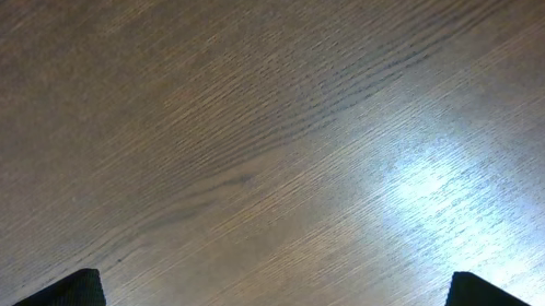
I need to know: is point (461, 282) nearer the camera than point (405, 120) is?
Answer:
yes
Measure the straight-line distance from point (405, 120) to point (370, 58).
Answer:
distance from point (405, 120) to point (370, 58) is roughly 5.6 cm
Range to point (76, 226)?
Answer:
The depth of point (76, 226) is 26.8 cm.
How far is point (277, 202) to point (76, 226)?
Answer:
The vector from point (277, 202) to point (76, 226) has a length of 15.4 cm.
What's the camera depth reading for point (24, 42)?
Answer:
Along the camera's viewing axis, point (24, 42) is 22.5 cm out.
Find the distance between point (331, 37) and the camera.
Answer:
The distance from the camera to point (331, 37) comes out to 24.5 cm.
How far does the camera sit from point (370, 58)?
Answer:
In this image, the depth of point (370, 58) is roughly 25.2 cm.
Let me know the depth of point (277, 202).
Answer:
From the lens, point (277, 202) is about 28.1 cm away.
